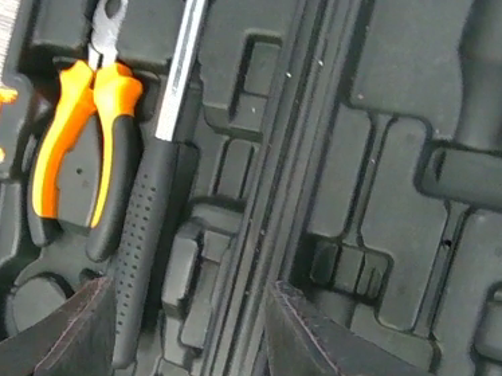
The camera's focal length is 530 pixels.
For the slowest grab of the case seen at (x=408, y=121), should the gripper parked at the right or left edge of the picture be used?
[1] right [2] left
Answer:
2
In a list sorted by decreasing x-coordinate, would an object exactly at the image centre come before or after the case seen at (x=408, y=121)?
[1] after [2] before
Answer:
1
